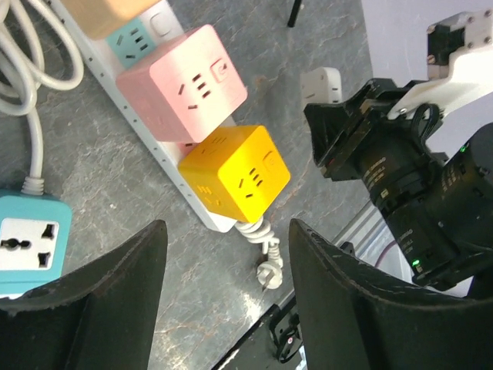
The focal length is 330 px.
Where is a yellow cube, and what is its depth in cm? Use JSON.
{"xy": [233, 169], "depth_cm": 24.9}
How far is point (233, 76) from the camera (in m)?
0.238
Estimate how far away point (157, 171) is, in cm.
30.6
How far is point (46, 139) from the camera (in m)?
0.245
